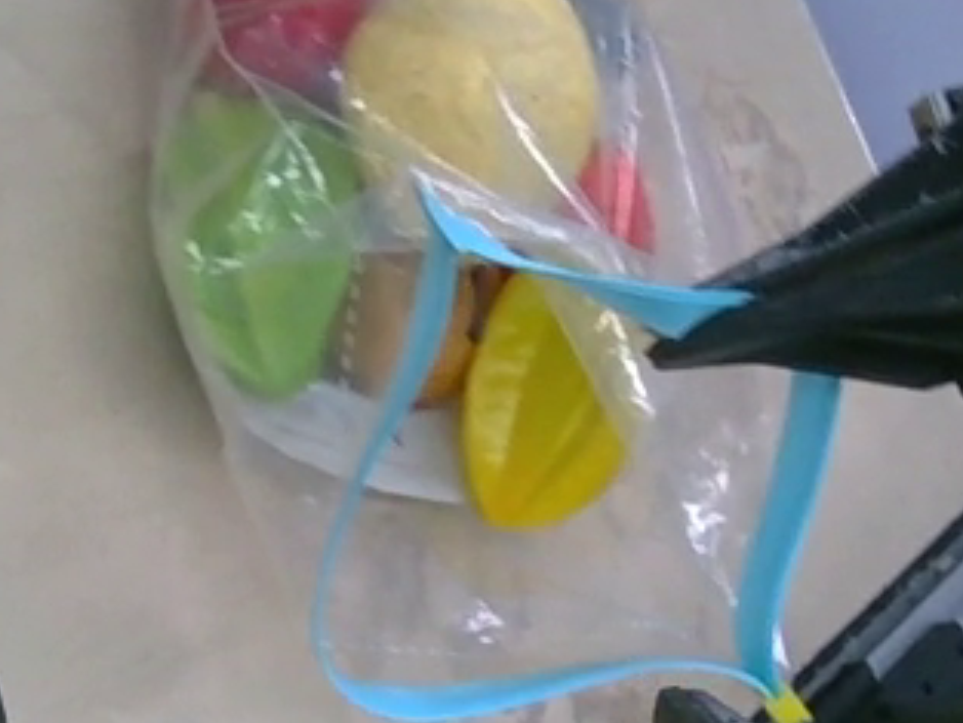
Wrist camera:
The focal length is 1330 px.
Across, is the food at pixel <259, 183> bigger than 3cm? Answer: Yes.
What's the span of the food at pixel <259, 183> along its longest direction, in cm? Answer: 7.7cm.
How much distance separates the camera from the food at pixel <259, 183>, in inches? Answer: 13.8in.
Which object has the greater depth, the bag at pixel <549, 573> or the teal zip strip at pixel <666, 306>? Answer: The bag.
